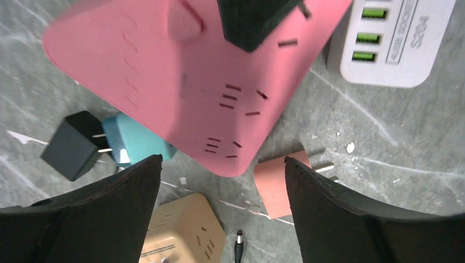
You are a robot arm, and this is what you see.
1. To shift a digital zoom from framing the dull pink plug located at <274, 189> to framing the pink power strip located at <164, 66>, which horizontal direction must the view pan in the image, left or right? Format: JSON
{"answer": "left"}
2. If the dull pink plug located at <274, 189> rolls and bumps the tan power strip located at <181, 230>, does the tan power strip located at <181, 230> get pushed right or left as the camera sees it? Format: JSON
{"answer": "left"}
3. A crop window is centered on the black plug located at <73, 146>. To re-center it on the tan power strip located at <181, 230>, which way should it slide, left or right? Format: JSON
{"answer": "right"}
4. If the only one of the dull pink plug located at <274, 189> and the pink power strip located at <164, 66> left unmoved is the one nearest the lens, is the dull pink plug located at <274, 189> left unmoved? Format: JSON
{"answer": "no"}
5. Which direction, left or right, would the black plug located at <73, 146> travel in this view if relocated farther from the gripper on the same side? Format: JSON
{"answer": "left"}
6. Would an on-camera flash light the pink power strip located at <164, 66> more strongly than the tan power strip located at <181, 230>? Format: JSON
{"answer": "yes"}
